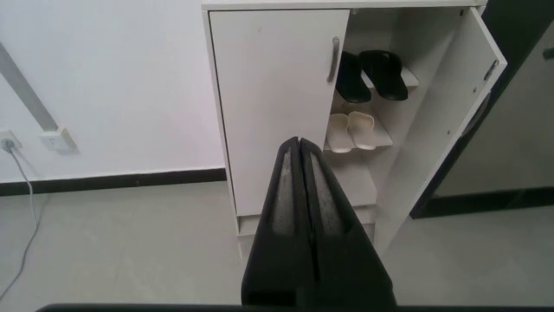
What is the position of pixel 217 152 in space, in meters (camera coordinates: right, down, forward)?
(-0.223, -0.023, 1.088)

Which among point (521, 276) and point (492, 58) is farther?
point (521, 276)

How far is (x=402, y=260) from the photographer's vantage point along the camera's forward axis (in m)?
1.007

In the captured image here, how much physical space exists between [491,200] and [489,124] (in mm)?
505

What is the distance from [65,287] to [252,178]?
0.722m

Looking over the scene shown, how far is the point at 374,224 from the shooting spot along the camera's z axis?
1.052 meters

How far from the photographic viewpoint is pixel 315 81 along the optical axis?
594 mm

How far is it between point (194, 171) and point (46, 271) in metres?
0.583

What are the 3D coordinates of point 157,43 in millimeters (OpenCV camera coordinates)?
(-328, -318, 782)

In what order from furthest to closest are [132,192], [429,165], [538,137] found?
[132,192]
[538,137]
[429,165]

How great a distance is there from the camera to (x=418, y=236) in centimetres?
107.0

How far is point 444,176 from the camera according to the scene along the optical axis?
2.999 feet

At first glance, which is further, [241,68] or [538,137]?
[538,137]

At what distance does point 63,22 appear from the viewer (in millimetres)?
721

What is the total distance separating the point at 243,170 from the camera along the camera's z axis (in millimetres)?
756

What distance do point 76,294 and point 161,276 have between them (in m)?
0.261

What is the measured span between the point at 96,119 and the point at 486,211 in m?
1.510

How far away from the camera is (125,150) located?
1037 mm

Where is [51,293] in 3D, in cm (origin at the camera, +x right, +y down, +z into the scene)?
(-71.5, 42.8, 89.9)

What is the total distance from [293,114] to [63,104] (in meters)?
0.741

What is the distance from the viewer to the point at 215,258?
0.982 metres

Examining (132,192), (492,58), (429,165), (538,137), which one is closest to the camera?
(492,58)
